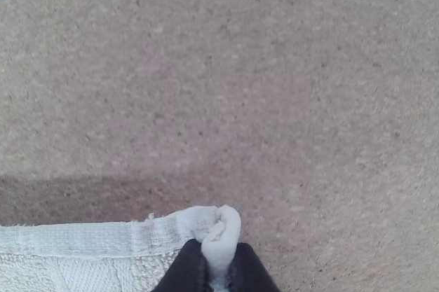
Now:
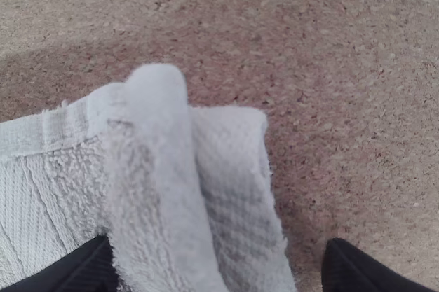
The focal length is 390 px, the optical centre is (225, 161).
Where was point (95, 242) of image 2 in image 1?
on the gripper
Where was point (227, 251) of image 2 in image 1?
out of view
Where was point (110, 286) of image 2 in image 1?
on the gripper
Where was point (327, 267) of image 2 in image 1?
on the gripper
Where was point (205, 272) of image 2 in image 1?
out of view
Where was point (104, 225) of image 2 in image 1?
out of view
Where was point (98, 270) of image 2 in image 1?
on the gripper
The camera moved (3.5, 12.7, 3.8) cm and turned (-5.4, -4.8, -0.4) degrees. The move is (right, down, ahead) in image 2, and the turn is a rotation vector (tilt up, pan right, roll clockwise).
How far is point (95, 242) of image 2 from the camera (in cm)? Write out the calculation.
In image 1: it moves with the camera, so can't triangulate
Estimated depth ≈ 8.7 cm
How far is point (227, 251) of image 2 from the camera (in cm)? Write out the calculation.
In image 1: out of view, so can't triangulate
Estimated depth ≈ 9.2 cm
